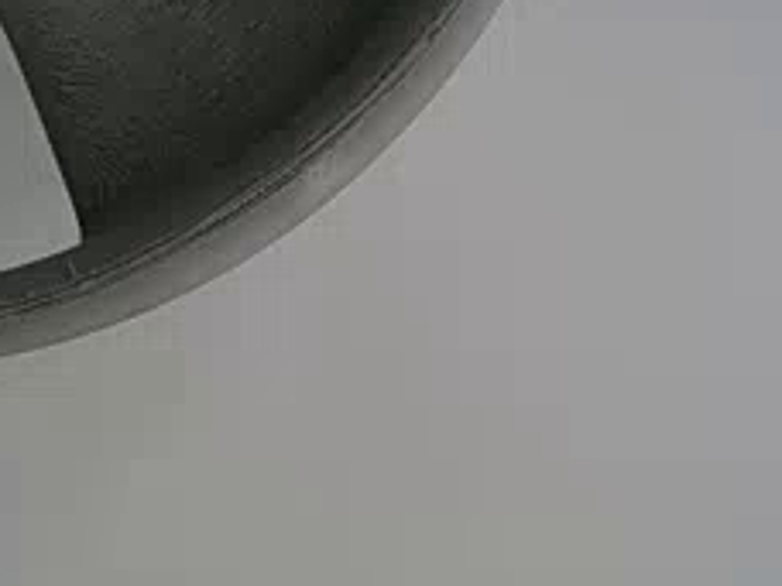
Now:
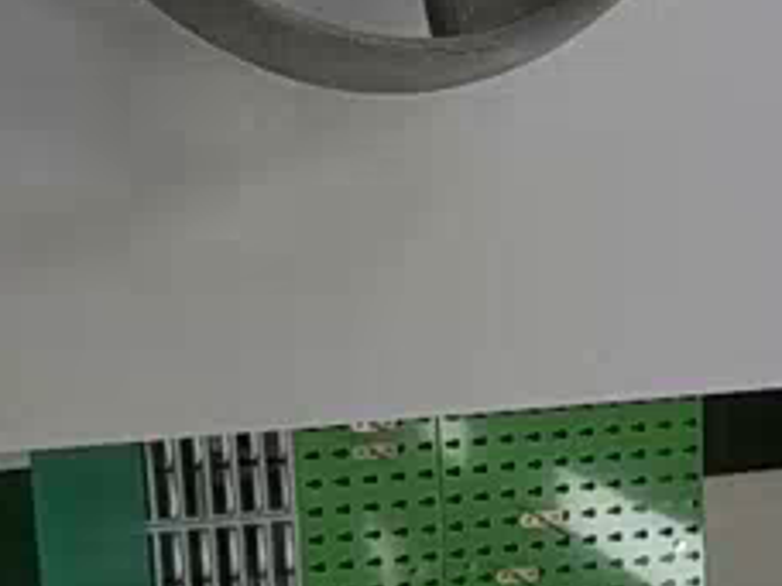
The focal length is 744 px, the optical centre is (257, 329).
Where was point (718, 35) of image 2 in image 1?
[542, 354]
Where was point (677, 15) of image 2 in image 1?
[478, 312]
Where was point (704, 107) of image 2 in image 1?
[506, 464]
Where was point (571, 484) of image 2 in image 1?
out of view
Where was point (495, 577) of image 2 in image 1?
out of view
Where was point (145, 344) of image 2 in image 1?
out of view
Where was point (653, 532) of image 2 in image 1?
out of view
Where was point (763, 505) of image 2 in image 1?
out of view
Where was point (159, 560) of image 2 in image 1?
out of view
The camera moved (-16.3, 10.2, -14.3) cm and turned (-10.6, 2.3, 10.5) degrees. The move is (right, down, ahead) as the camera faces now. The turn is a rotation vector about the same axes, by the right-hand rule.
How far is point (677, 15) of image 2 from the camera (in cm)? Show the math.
In image 1: (478, 312)
Lens distortion: small
Without the rotation = (478, 312) rotated by (10.6, -2.3, -10.5) degrees = (432, 135)
Parallax in x = 432 - 677 = -245 px
Pixels from centre = 432 - 257 = 175 px
Depth = (focal length * move right - pixels from centre * move ahead) / parallax = (744 * (-16.3) - 175 * (-14.3)) / (-245) = (-12127.2 - (-2502.5)) / (-245) = -9624.7 / (-245) = 39.3 cm
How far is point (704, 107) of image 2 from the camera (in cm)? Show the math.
In image 1: (506, 464)
Lens distortion: small
Without the rotation = (506, 464) rotated by (10.6, -2.3, -10.5) degrees = (478, 281)
Parallax in x = 478 - 704 = -226 px
Pixels from centre = 478 - 257 = 221 px
Depth = (focal length * move right - pixels from centre * move ahead) / parallax = (744 * (-16.3) - 221 * (-14.3)) / (-226) = (-12127.2 - (-3160.3)) / (-226) = -8966.9 / (-226) = 39.7 cm
